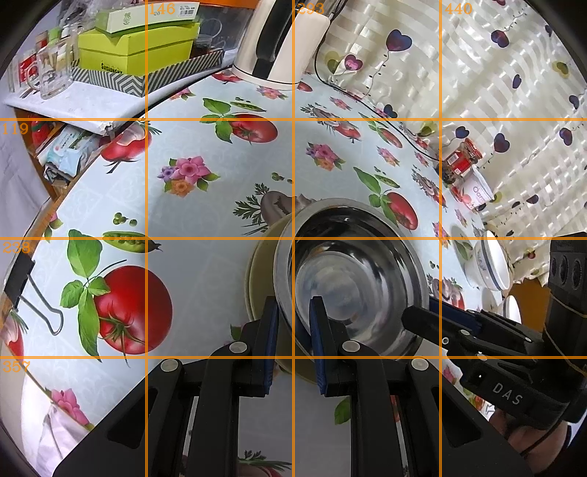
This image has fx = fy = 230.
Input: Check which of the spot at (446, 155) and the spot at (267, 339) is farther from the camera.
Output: spot at (446, 155)
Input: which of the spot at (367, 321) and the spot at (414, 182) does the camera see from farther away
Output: spot at (414, 182)
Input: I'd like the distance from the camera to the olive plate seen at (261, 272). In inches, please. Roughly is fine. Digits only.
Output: 6
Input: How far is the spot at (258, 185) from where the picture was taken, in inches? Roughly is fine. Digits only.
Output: 9
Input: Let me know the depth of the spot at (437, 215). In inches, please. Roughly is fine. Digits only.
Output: 14
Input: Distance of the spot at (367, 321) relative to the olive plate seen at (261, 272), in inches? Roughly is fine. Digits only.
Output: 4
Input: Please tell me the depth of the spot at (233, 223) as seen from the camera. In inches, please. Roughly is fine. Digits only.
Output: 8
